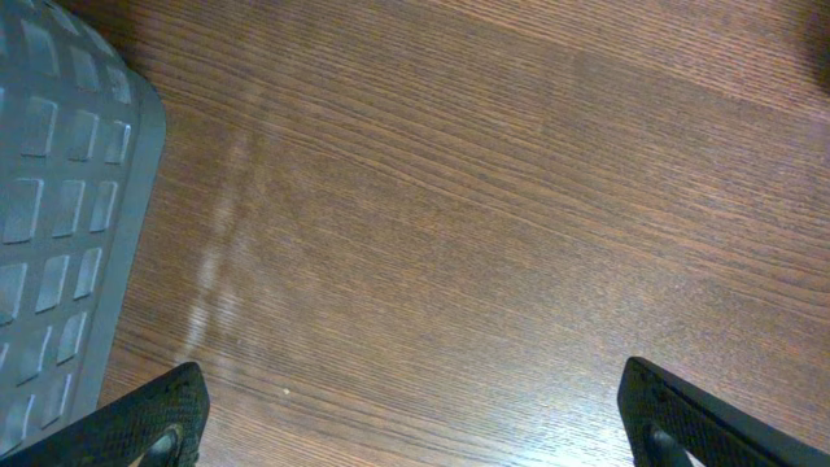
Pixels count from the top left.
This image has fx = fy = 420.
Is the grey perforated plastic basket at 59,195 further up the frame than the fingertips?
Yes.
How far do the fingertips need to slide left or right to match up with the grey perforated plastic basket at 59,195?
Looks like 15.6 cm left.
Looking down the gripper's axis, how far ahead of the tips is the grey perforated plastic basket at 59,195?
10.1 cm more.
